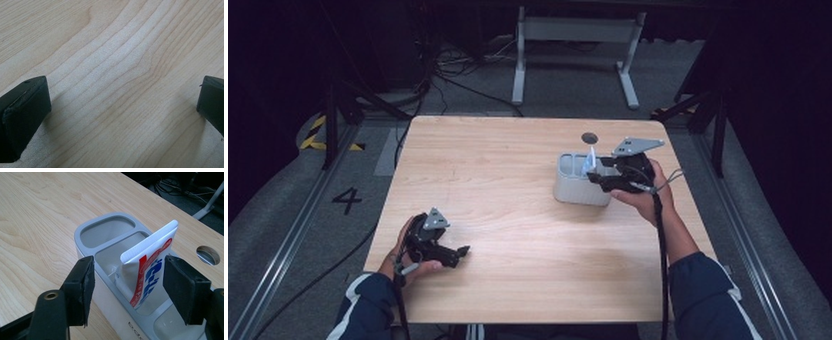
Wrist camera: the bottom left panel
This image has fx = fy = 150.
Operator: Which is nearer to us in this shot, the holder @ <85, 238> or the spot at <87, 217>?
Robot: The holder @ <85, 238>
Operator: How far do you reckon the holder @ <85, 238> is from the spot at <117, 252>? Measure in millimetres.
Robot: About 36 millimetres
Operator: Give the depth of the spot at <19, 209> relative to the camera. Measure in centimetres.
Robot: About 33.1 centimetres
